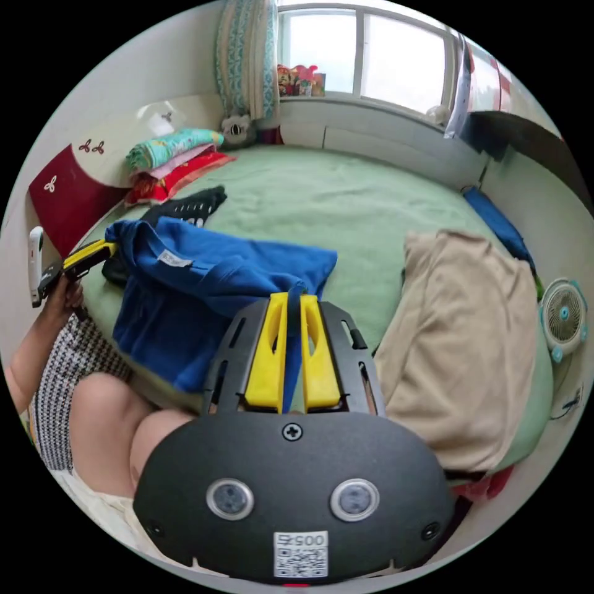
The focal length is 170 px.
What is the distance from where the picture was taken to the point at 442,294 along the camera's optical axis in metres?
0.173

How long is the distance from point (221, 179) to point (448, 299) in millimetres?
985

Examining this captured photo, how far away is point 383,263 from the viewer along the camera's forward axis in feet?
1.135

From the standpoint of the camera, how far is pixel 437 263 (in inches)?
7.88

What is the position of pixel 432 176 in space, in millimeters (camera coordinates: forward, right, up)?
(943, 1105, 1016)

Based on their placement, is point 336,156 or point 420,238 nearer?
point 420,238

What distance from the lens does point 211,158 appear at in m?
0.795

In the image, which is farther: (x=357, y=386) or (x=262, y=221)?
(x=262, y=221)

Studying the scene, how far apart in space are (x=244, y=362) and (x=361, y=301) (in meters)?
0.265

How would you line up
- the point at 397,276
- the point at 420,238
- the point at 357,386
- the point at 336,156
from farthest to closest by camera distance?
the point at 336,156
the point at 397,276
the point at 420,238
the point at 357,386

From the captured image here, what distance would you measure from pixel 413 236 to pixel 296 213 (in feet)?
1.041

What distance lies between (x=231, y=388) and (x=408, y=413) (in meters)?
0.161

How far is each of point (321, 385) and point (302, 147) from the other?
1.685 meters

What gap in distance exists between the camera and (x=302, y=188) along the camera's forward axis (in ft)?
1.873

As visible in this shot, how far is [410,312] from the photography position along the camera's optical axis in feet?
0.665

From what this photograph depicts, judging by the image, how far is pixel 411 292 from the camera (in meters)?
0.227

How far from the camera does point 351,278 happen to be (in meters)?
0.326

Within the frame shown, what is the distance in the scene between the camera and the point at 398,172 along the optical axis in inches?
34.30

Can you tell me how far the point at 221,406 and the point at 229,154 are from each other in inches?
64.15

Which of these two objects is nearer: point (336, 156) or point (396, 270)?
point (396, 270)

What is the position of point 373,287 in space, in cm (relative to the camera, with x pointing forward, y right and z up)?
(31.1, 14.4, 2.5)

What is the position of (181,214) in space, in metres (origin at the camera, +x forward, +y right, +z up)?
(0.410, -0.346, 0.255)

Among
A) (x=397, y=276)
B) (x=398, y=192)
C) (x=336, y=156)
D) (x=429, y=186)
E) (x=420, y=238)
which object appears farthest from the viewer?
(x=336, y=156)
